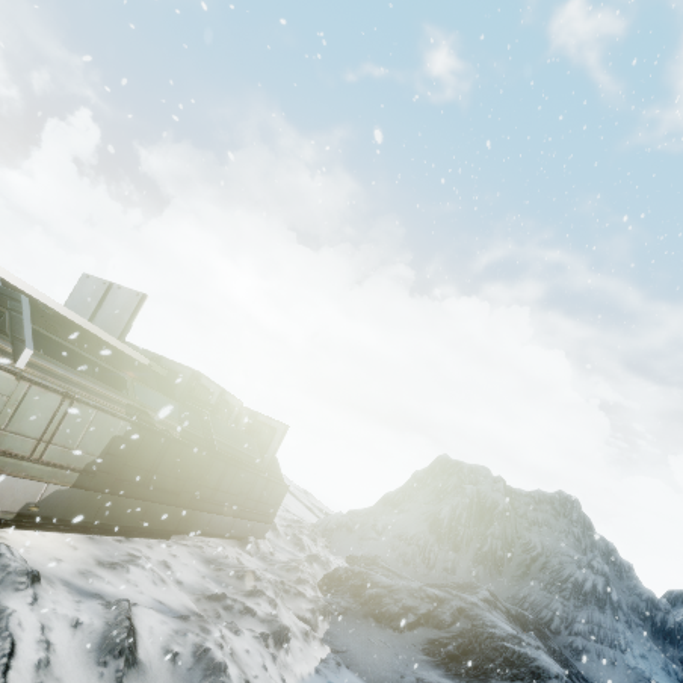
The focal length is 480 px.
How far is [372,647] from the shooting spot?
48.3ft

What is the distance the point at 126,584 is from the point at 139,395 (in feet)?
16.1

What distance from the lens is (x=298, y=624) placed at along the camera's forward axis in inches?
513

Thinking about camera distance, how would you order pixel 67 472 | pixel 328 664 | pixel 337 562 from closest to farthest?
pixel 67 472 < pixel 328 664 < pixel 337 562

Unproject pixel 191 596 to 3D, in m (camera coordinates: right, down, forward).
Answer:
(-3.64, 6.19, 10.89)

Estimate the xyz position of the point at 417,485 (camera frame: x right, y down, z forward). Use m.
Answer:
(6.17, 12.14, 39.22)

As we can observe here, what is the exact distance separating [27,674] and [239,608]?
6.35m

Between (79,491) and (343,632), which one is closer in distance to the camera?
(79,491)

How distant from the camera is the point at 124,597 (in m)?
8.40

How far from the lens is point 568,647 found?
25.8 metres

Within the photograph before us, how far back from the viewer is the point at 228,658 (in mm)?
8048

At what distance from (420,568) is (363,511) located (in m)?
8.78

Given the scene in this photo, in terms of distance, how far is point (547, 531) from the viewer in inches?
1395

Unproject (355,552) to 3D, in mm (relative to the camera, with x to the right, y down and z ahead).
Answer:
(899, 14299, 31208)

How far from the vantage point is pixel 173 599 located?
9.92 m

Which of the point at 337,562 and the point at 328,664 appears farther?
the point at 337,562

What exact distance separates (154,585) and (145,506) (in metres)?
3.01

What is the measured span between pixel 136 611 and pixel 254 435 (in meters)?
12.3

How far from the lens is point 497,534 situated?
33247mm

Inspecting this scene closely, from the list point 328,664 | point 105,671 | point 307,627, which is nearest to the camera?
point 105,671

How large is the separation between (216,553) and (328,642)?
14.8 feet

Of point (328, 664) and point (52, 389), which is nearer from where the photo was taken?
point (52, 389)

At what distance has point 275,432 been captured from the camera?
1982cm
